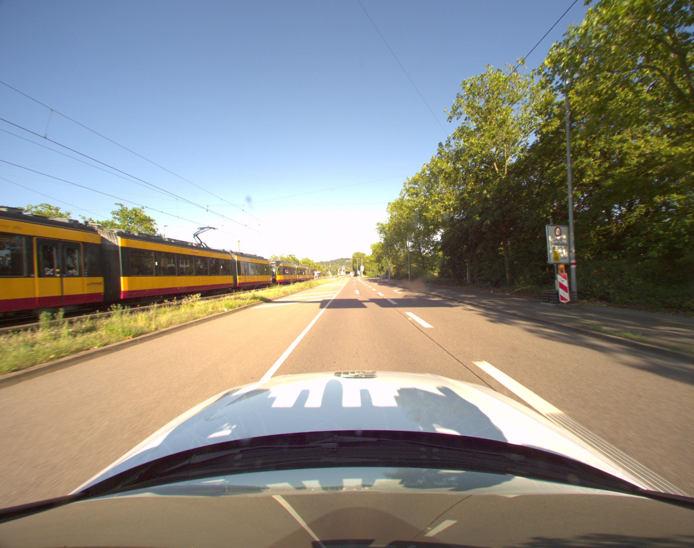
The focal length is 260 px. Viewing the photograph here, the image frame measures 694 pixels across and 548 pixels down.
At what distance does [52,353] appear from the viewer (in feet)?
14.2

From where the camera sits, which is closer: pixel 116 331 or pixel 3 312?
pixel 116 331

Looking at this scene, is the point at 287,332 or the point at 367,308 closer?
the point at 287,332

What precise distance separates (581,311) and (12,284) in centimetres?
1870

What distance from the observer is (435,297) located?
1723 centimetres

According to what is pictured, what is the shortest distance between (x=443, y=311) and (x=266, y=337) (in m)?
7.33

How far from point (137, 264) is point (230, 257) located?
1006cm

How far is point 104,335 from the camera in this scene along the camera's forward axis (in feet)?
17.9

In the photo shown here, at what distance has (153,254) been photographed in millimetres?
14822

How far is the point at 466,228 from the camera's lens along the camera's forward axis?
16000 mm

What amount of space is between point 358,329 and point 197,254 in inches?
617

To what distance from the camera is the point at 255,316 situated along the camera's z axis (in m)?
9.35

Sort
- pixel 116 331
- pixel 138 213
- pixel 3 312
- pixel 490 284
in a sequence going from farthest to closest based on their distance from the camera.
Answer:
1. pixel 138 213
2. pixel 490 284
3. pixel 3 312
4. pixel 116 331

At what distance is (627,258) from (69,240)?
22.4 m

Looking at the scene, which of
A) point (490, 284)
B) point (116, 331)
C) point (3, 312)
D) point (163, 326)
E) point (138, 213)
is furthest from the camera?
point (138, 213)

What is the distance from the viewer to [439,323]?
8000 millimetres

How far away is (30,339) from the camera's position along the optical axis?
15.7 ft

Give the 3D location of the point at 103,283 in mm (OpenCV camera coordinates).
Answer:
(-10630, 476, 11111)

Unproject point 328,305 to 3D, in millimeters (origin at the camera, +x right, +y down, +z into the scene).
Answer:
(-1136, 1611, 12835)

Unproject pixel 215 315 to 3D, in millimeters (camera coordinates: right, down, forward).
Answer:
(-4766, 1496, 9090)

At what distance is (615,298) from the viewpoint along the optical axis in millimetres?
9378

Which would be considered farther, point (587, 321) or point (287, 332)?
point (587, 321)

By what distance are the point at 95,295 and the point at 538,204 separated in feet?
68.3
